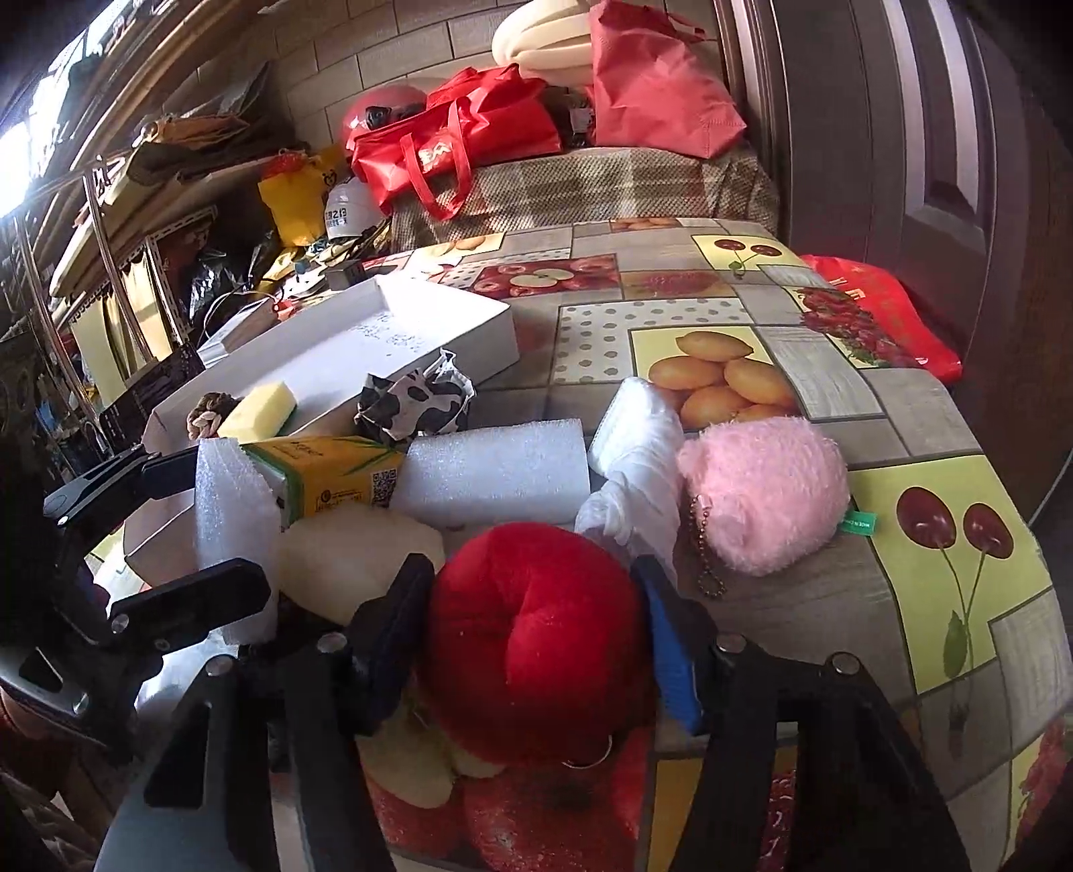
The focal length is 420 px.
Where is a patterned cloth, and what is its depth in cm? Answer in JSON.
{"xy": [587, 183], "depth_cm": 60.3}
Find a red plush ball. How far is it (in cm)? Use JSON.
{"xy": [534, 658], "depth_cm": 8.5}
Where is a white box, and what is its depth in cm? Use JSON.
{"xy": [389, 325], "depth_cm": 38.3}
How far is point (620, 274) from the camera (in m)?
0.389
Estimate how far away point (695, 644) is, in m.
0.075
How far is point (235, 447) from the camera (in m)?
0.139
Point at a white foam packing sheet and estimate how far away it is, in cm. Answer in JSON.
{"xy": [489, 476], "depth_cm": 18.3}
